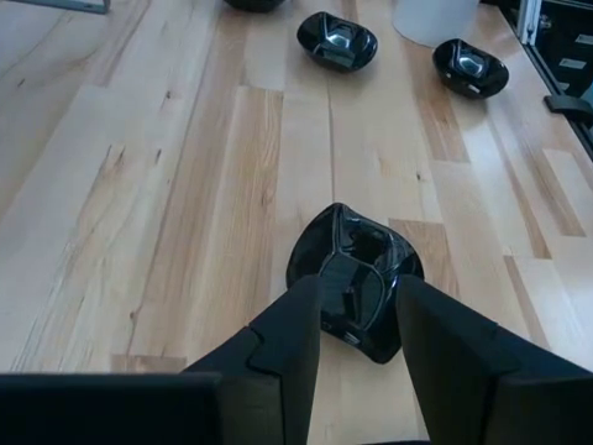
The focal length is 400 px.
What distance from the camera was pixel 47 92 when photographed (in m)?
0.35

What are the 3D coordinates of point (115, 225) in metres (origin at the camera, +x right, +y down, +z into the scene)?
(-0.121, 0.002, 0.277)

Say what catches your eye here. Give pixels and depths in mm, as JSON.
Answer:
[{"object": "wavy dish", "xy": [352, 278], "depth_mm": 231}, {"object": "bench", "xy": [174, 197], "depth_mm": 297}]

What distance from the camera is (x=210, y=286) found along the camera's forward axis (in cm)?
25.7

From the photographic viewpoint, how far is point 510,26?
0.56 meters

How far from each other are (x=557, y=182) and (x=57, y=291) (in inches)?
16.28

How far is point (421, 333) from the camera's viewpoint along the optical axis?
84 millimetres

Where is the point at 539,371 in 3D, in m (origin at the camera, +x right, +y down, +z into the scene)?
(0.036, 0.022, 0.056)

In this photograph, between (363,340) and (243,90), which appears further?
(243,90)

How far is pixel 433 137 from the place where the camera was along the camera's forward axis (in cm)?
37.7

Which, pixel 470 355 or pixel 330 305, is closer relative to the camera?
pixel 470 355

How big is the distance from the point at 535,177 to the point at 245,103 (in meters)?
0.28

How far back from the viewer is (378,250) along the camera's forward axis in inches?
9.53

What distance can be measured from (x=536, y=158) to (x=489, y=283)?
0.569 ft

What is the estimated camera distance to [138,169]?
309 millimetres

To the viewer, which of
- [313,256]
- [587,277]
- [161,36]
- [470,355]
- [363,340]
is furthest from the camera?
[161,36]

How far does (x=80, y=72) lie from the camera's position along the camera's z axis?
0.37 meters

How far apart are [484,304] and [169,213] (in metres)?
0.23
